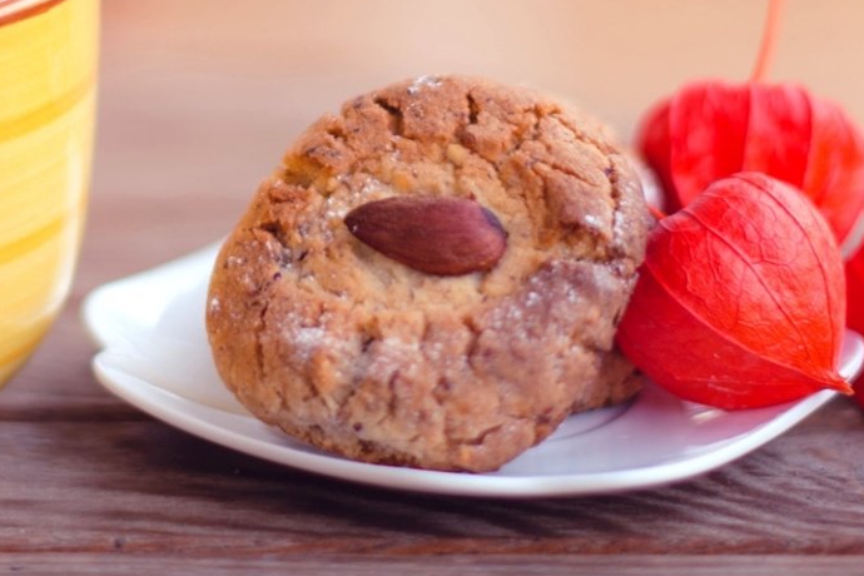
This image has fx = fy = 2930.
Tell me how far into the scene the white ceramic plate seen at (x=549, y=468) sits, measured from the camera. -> 0.406 m
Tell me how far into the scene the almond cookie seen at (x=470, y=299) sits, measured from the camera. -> 0.404 m
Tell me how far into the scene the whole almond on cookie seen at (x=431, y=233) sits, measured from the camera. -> 0.406 m
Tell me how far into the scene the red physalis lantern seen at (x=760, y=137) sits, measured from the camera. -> 0.441 m
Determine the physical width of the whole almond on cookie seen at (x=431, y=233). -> 0.011 m
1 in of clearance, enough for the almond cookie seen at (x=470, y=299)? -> no
